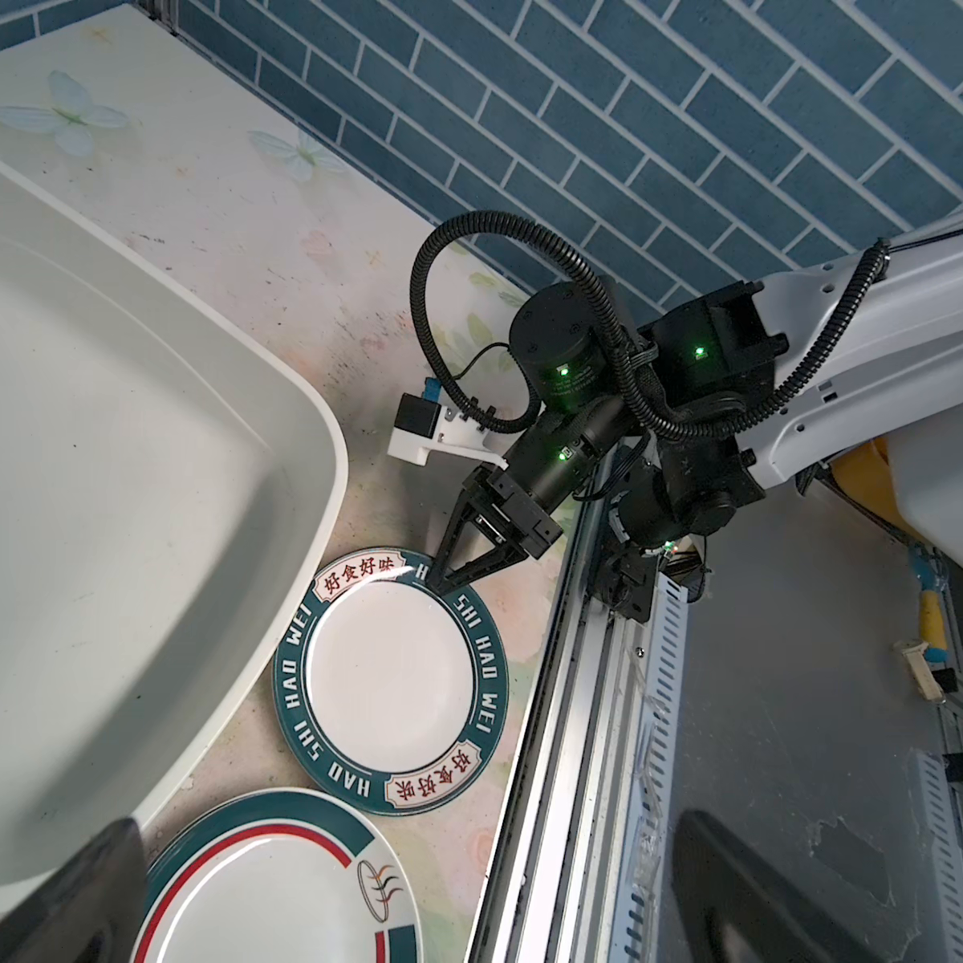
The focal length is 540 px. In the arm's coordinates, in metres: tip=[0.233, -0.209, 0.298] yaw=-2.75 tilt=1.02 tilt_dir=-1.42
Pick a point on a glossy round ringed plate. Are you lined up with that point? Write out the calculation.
Glossy round ringed plate: at (279, 880)
Spot straight below the gripper: (227, 849)
Error right in the picture ≈ 0.035 m
Error up in the picture ≈ -0.015 m
Picture right, in the arm's axes = (cos(yaw), sin(yaw)) = (cos(-2.75), sin(-2.75)) = (-0.924, -0.382)
Picture up, in the arm's axes = (-sin(yaw), cos(yaw)) = (0.382, -0.924)
Move = error right × picture right + error up × picture up = 0.035 × (-0.924, -0.382) + (-0.015) × (0.382, -0.924) = (-0.038, 0.000) m
Target = tip + move = (0.233, -0.209) + (-0.038, 0.000) = (0.195, -0.209) m
Distance to move = √((-0.038)² + 0.000²) = 0.038 m
Lined up (within 0.02 m)? 0.038 ≥ 0.02, so no
